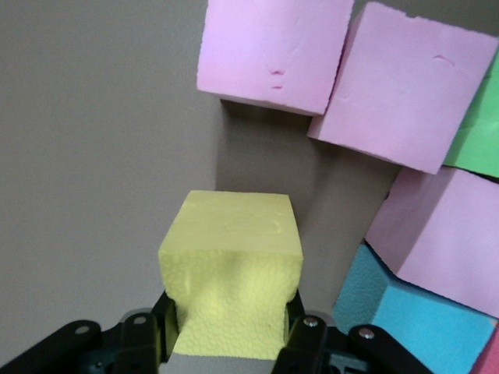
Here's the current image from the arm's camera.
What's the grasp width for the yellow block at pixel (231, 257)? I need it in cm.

The real-world width of the yellow block at pixel (231, 257) is close to 5.9 cm.

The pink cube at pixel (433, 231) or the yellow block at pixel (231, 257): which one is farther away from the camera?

Comparing the yellow block at pixel (231, 257) and the pink cube at pixel (433, 231), the more distant object is the pink cube.

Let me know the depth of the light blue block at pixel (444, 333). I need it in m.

Seen from the camera, the light blue block at pixel (444, 333) lies at a depth of 0.160 m.

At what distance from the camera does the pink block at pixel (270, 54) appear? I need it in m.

From the lens, the pink block at pixel (270, 54) is about 0.134 m away.

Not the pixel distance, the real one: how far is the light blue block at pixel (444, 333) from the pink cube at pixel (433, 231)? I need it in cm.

Going straight from the light blue block at pixel (444, 333) to the pink cube at pixel (433, 231) covers 5.8 cm.

